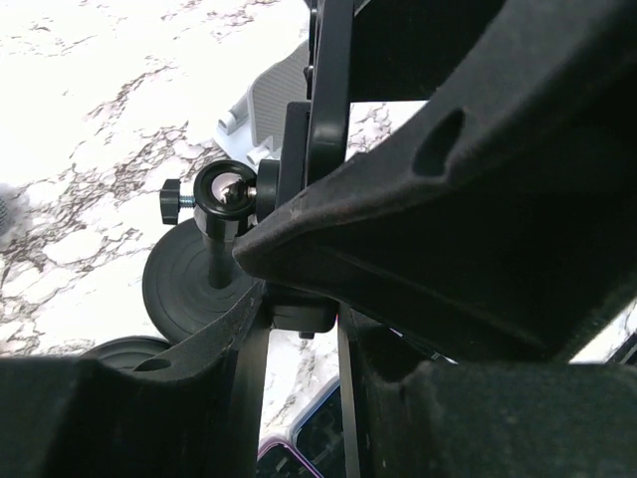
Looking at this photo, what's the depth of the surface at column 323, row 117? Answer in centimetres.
7.8 centimetres.
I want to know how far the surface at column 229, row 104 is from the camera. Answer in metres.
0.351 metres.
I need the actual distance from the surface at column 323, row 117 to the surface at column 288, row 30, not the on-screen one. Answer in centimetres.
35.6 centimetres.
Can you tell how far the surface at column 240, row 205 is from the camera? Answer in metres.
0.155 metres.
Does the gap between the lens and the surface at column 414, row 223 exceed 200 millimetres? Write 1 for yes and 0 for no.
0
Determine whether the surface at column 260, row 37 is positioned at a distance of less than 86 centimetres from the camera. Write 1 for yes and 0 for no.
1
